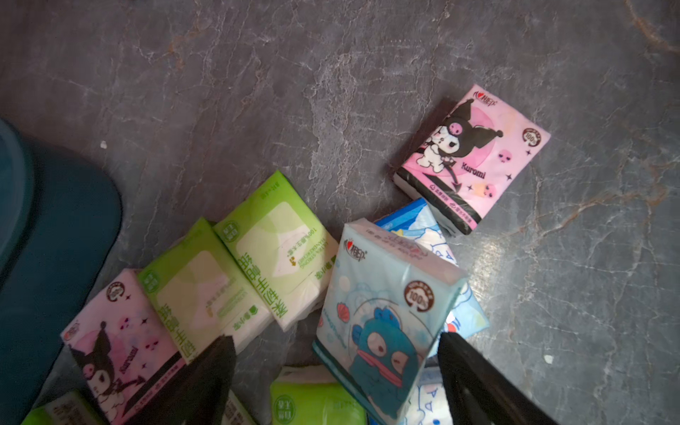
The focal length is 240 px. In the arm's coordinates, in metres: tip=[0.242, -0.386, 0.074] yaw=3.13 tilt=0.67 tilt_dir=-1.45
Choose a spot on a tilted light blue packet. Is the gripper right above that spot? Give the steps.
Tilted light blue packet: at (381, 312)
Where the gripper would land: (341, 332)
Offset right in the picture ≈ 0.018 m
Offset up in the picture ≈ 0.011 m
Picture right, in the arm's axes = (cos(yaw), sin(yaw)) = (cos(3.13), sin(3.13)) = (-1.000, 0.012)
Picture up, in the arm's axes = (-sin(yaw), cos(yaw)) = (-0.012, -1.000)
Move = offset right × picture right + offset up × picture up = 0.018 × (-1.000, 0.012) + 0.011 × (-0.012, -1.000) = (-0.018, -0.011) m
Target = tip + move = (0.242, -0.386) + (-0.018, -0.011) = (0.224, -0.397) m
Length of the move = √((-0.018)² + (-0.011)²) = 0.021 m
Lined up (within 0.02 m)? 0.021 ≥ 0.02, so no
